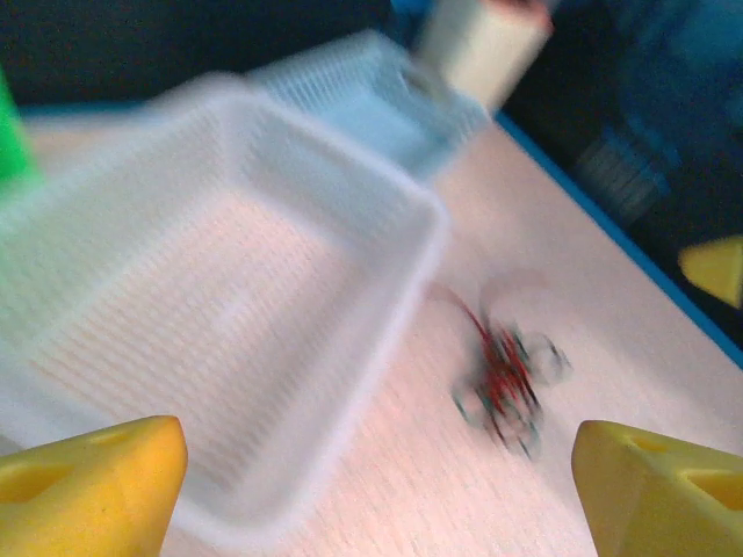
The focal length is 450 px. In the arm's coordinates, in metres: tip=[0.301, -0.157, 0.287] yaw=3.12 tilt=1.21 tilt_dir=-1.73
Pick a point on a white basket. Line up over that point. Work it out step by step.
White basket: at (223, 275)
Spot straight below the gripper: below the image
Offset right in the image: about -0.058 m
Offset up in the image: about 0.243 m
Image right, in the arm's axes = (cos(yaw), sin(yaw)) = (cos(3.12), sin(3.12)) = (-1.000, 0.022)
Image up, in the arm's axes = (-sin(yaw), cos(yaw)) = (-0.022, -1.000)
Move = offset right * image right + offset up * image up = -0.058 * (-1.000, 0.022) + 0.243 * (-0.022, -1.000) = (0.053, -0.244) m
Target = tip + move = (0.301, -0.157) + (0.053, -0.244) = (0.354, -0.401) m
Distance to move = sqrt(0.053^2 + (-0.244)^2) = 0.250 m
Lined up before the move (within 0.02 m)? 0.250 >= 0.02, so no
